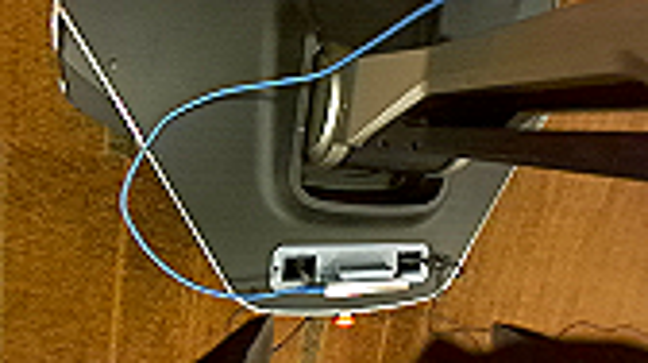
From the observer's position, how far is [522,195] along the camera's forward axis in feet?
3.305

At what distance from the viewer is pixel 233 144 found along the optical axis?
37.5cm

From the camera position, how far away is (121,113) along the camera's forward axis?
1.114 ft

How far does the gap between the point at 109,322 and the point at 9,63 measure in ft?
1.553

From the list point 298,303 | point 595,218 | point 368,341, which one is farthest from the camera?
point 595,218

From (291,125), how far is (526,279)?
1.023 metres

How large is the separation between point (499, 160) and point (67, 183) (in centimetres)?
66.8

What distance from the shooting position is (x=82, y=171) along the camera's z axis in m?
0.602

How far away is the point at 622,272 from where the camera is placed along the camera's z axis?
4.031 feet

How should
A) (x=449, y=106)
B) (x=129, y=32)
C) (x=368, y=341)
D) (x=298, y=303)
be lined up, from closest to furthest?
1. (x=449, y=106)
2. (x=129, y=32)
3. (x=298, y=303)
4. (x=368, y=341)

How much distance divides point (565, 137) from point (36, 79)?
2.307 ft

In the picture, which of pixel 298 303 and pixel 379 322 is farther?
pixel 379 322

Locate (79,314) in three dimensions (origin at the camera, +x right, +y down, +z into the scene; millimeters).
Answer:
(-450, 244, 643)

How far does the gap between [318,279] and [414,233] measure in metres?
0.151

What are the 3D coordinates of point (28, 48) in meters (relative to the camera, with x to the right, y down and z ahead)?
(-0.458, -0.207, 0.543)

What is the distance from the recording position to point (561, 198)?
3.480ft

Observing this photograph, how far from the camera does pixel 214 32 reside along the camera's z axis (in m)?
0.357

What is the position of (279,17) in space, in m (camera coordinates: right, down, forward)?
(-0.047, -0.176, 0.374)

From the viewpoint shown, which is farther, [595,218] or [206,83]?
[595,218]

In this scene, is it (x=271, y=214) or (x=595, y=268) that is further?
(x=595, y=268)

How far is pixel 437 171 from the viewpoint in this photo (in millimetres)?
406

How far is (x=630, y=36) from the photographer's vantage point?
13.7 cm

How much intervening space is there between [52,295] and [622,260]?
1.639 m
